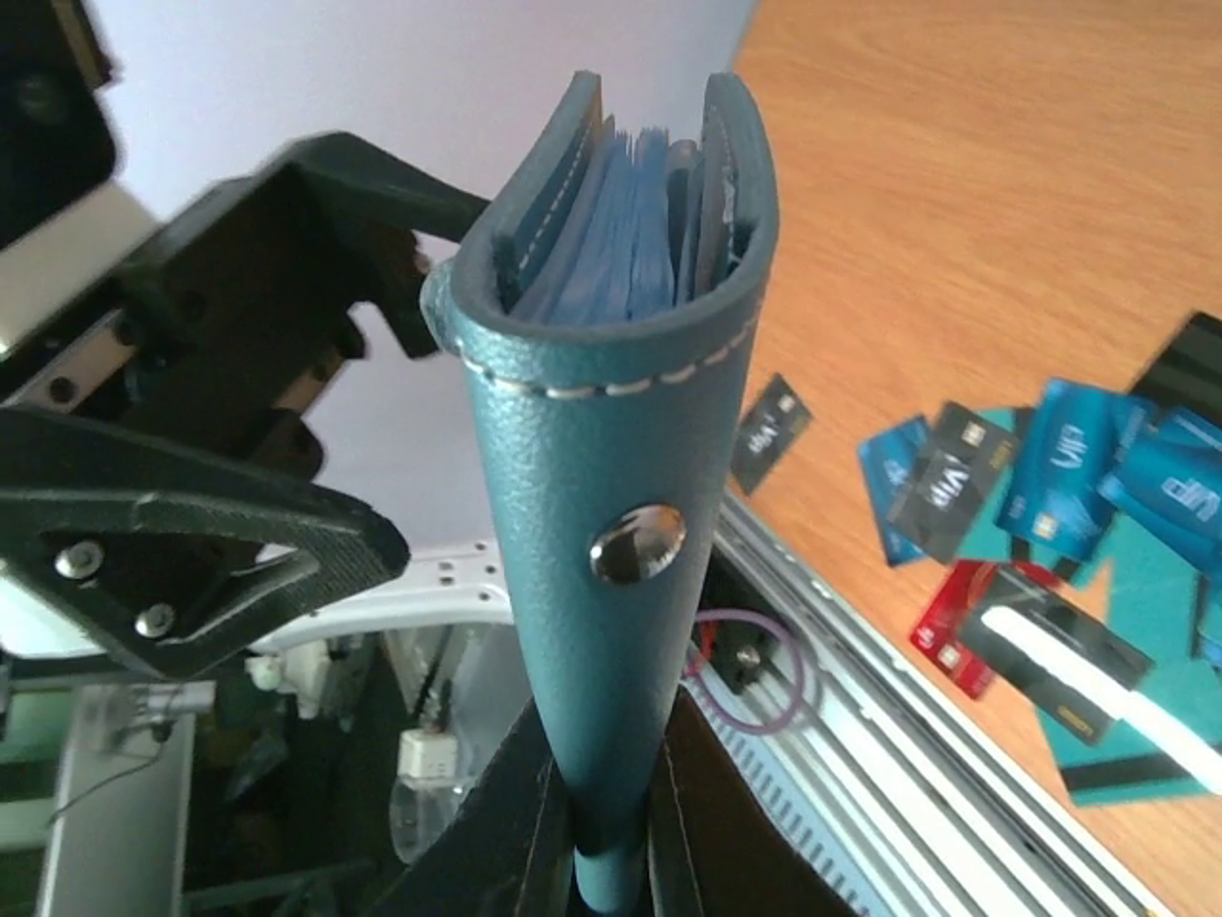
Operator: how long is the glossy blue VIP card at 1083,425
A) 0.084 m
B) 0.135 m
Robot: A)
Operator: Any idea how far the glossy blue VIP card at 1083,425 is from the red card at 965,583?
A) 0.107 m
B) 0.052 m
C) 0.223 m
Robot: A)
